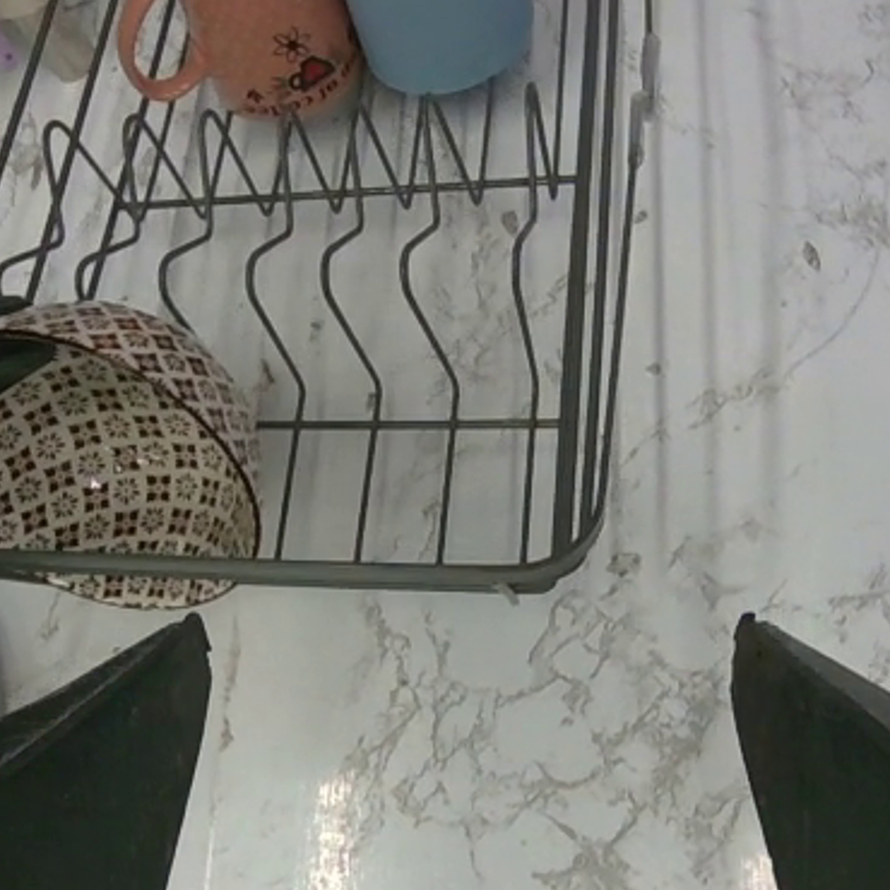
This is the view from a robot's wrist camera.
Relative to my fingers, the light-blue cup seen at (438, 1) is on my left.
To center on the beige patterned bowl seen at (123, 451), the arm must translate left.
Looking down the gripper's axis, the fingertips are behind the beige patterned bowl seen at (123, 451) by fifteen centimetres.
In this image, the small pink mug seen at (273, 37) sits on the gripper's left.
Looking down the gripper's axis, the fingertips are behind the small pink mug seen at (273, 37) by thirty-four centimetres.
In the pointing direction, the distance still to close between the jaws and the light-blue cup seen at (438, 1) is thirty-three centimetres.
